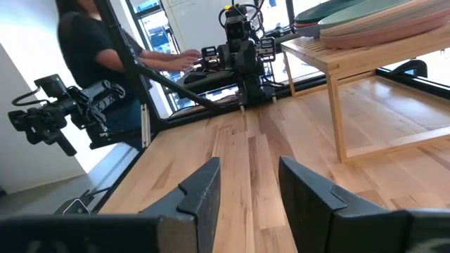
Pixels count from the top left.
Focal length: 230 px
Input: What is the current distance between the fingertips and the peach-pink plate at pixel (x=406, y=29) (meters)? Just the number.
Output: 0.316
